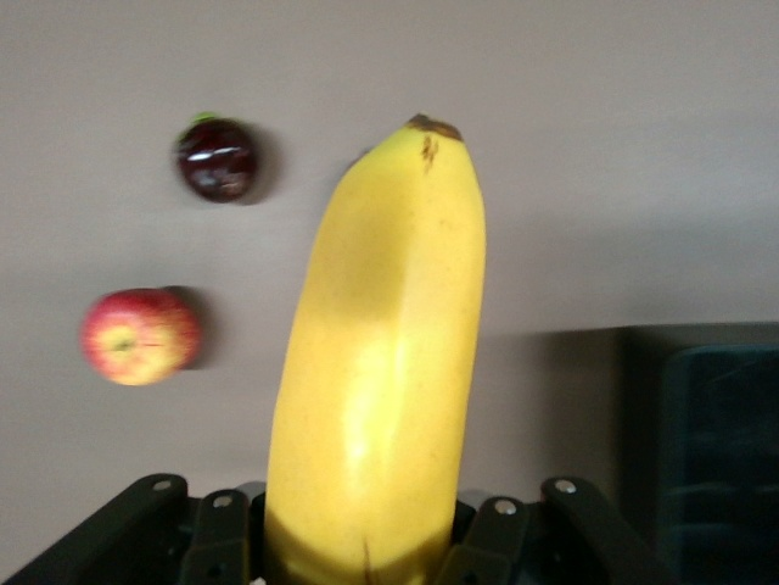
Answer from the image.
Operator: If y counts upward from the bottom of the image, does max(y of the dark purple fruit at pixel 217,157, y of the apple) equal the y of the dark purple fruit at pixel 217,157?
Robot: Yes
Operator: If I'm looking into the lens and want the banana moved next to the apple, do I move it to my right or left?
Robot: Right
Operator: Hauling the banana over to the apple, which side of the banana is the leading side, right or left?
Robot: Left
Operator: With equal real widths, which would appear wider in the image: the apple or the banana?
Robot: The banana
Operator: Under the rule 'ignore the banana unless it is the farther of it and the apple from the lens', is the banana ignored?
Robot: Yes
